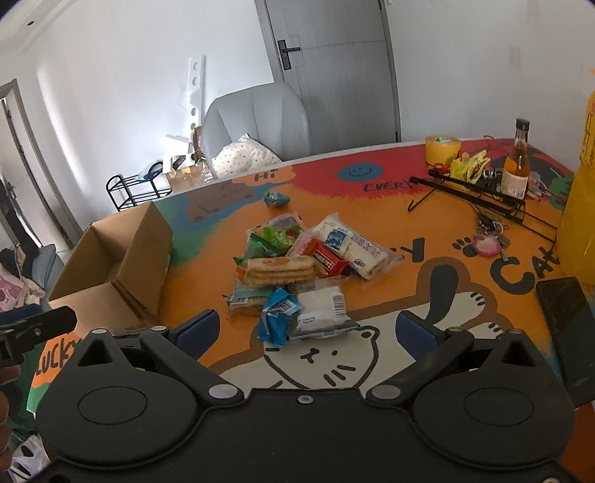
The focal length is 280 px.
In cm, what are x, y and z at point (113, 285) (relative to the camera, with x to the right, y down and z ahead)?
(-22.4, 4.7, 26.7)

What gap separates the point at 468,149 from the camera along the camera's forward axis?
0.571m

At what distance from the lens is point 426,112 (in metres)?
1.383

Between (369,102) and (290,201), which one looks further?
(369,102)

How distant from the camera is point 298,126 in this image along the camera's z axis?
1.056 meters

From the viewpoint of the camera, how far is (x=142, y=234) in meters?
0.356

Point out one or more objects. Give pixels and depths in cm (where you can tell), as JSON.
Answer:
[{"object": "black wire stand", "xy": [476, 193]}, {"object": "yellow tape roll", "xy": [442, 148], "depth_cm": 49.1}, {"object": "small glass bottle", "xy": [517, 163]}, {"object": "dark phone", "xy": [565, 308]}]

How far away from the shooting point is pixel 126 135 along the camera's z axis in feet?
6.197

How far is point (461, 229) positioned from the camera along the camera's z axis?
1.195 feet

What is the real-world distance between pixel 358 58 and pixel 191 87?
4.030ft

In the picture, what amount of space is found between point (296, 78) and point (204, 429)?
6.881 feet

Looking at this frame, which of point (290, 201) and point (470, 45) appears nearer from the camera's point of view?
point (290, 201)

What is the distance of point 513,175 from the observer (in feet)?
1.190

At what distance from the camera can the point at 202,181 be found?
6.138 feet

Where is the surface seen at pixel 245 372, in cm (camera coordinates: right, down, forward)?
(-6.4, 13.3, 26.7)

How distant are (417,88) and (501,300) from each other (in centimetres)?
158.9

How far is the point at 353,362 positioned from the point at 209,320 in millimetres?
186

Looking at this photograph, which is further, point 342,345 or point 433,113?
point 433,113
